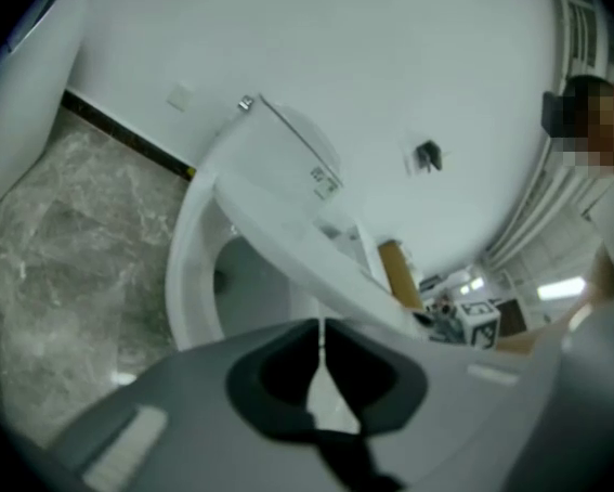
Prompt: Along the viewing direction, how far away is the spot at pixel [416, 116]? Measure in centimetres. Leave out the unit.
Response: 53.9

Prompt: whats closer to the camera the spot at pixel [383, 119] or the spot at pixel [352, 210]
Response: spot at pixel [383, 119]

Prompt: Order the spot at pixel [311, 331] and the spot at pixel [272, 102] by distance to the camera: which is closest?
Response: spot at pixel [311, 331]

